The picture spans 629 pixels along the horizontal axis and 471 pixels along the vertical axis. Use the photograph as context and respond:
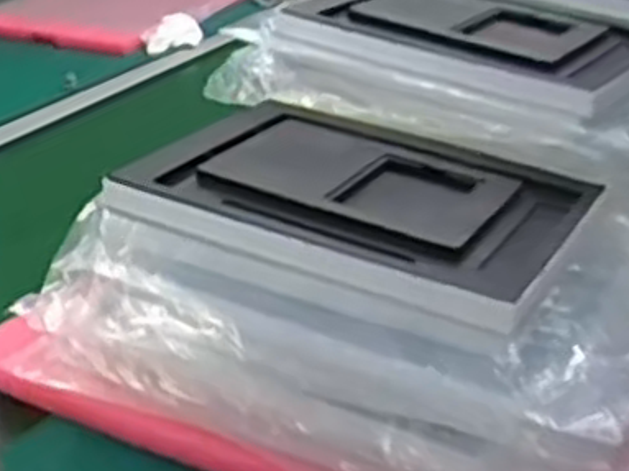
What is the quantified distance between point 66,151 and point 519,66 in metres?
0.51

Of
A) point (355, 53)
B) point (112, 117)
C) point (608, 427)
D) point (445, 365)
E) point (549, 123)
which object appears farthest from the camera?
point (112, 117)

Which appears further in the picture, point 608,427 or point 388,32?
point 388,32

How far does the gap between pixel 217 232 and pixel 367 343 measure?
0.14 meters

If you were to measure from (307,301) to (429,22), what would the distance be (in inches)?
21.52

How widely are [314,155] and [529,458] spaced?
0.33m

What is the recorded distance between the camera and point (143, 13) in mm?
1969

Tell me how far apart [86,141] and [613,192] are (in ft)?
1.90

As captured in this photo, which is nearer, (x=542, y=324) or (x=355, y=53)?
(x=542, y=324)

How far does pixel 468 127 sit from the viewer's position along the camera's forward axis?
35.89 inches

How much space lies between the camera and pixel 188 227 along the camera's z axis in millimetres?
782

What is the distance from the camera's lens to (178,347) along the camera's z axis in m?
0.75

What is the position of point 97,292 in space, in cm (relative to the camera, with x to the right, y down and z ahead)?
(-15.3, 4.0, 77.9)

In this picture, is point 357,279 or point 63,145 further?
point 63,145

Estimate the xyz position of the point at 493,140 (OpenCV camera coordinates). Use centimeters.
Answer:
(14.1, -7.5, 90.3)

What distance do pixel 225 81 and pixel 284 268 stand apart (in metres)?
0.36

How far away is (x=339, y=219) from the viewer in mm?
780

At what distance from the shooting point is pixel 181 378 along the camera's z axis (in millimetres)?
753

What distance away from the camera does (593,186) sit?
2.778 ft

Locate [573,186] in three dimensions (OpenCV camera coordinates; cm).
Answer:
(19.4, -3.6, 85.9)

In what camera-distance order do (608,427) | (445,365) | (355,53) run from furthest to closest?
1. (355,53)
2. (445,365)
3. (608,427)

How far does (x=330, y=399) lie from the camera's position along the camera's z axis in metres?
0.71

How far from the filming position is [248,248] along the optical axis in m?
0.77
